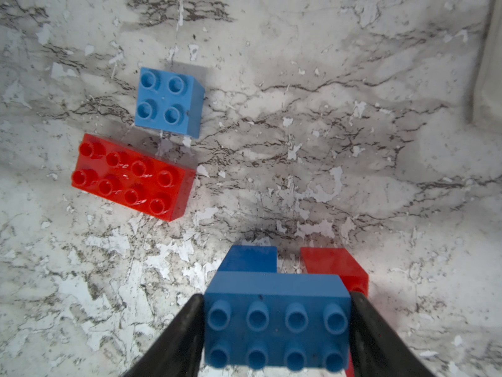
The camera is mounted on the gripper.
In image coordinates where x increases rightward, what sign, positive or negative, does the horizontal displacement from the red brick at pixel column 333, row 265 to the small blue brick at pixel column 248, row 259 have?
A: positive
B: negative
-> B
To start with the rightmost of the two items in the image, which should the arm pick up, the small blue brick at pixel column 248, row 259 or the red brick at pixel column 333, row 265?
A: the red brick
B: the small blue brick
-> A
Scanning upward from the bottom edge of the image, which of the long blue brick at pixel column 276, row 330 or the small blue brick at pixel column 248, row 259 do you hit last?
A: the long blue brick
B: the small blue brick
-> B
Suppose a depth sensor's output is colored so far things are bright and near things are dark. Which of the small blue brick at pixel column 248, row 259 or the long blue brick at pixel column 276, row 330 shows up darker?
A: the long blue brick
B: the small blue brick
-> A
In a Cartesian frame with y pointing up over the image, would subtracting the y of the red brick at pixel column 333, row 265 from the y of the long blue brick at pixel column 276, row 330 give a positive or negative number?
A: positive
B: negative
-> B
